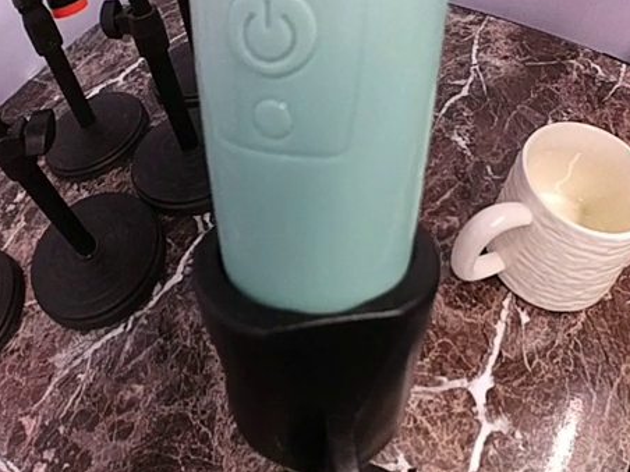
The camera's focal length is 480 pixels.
Need to know the nearer one: pixel (142, 4) or pixel (239, 171).
a. pixel (239, 171) b. pixel (142, 4)
a
Compared with pixel (421, 467), is pixel (99, 223) farther from the camera?
a. No b. Yes
b
What's the as-the-crow-flies distance from pixel (64, 137) to pixel (99, 223)?
a. 21 centimeters b. 13 centimeters
b
Work out how far pixel (64, 137) is from the camera's viewpoint.
a. 79 centimeters b. 21 centimeters c. 41 centimeters
c
Which is closest to the camera between pixel (549, 428) and pixel (393, 418)?
a. pixel (393, 418) b. pixel (549, 428)
a
Between pixel (393, 418) and pixel (142, 4), how far is it?
a. 13 centimeters b. 28 centimeters
b
